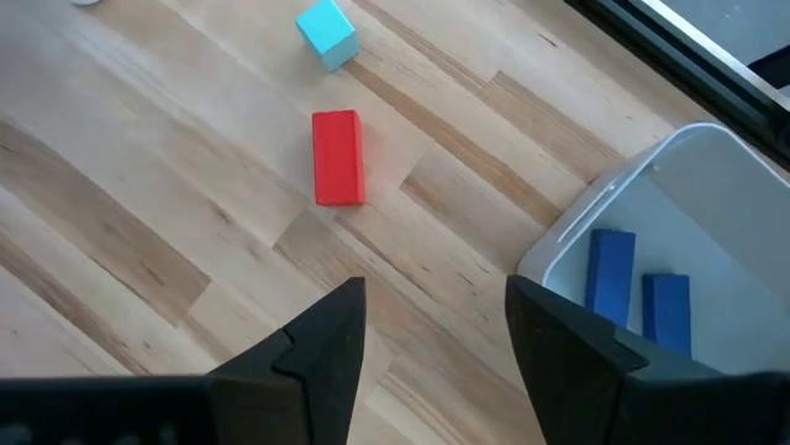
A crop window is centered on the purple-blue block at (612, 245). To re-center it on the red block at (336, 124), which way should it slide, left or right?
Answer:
left
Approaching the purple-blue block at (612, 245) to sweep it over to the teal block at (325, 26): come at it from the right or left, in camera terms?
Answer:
right
